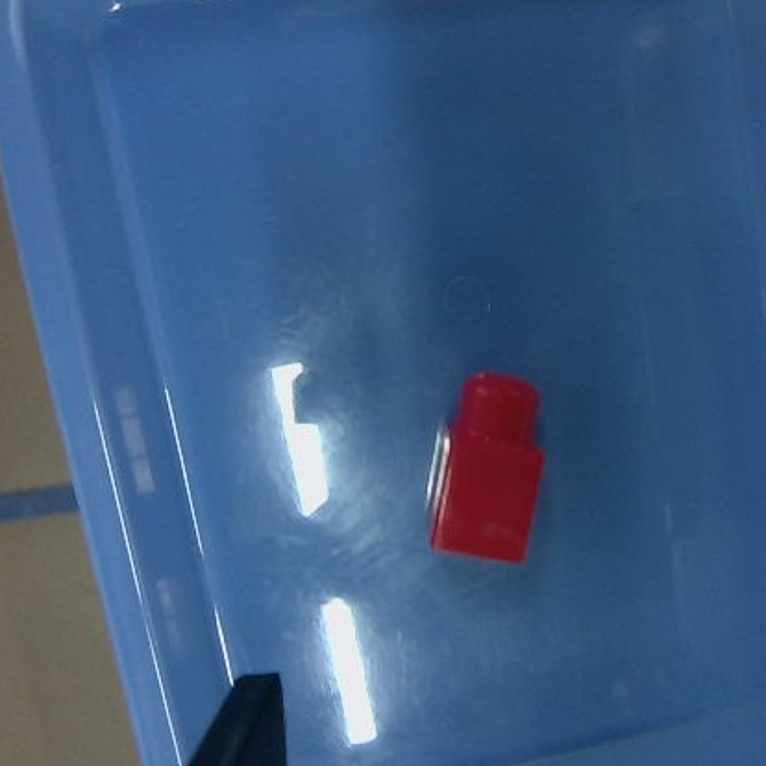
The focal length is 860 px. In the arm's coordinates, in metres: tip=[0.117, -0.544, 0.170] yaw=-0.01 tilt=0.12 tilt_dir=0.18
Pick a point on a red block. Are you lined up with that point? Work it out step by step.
Red block: at (487, 493)
Going straight down, the gripper lands at: (472, 527)
Error right in the image ~ 0.006 m
Error up in the image ~ 0.011 m
Image right, in the arm's axes = (cos(yaw), sin(yaw)) = (cos(-0.01), sin(-0.01)) = (1.000, -0.010)
Image up, in the arm's axes = (-sin(yaw), cos(yaw)) = (0.010, 1.000)
Move = error right * image right + error up * image up = 0.006 * (1.000, -0.010) + 0.011 * (0.010, 1.000) = (0.006, 0.011) m
New position = tip + move = (0.117, -0.544) + (0.006, 0.011) = (0.123, -0.533) m
Distance to move = sqrt(0.006**2 + 0.011**2) = 0.013 m
Lined up (within 0.02 m)? 0.013 < 0.02, so yes
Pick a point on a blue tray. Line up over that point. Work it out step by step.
Blue tray: at (330, 174)
Going straight down, the gripper lands at: (472, 527)
Error right in the image ~ -0.042 m
Error up in the image ~ 0.116 m
Image right, in the arm's axes = (cos(yaw), sin(yaw)) = (cos(-0.01), sin(-0.01)) = (1.000, -0.010)
Image up, in the arm's axes = (-sin(yaw), cos(yaw)) = (0.010, 1.000)
Move = error right * image right + error up * image up = -0.042 * (1.000, -0.010) + 0.116 * (0.010, 1.000) = (-0.041, 0.116) m
New position = tip + move = (0.117, -0.544) + (-0.041, 0.116) = (0.076, -0.428) m
Distance to move = sqrt((-0.041)**2 + 0.116**2) = 0.123 m
Already lined up (within 0.02 m)? 0.123 >= 0.02, so no
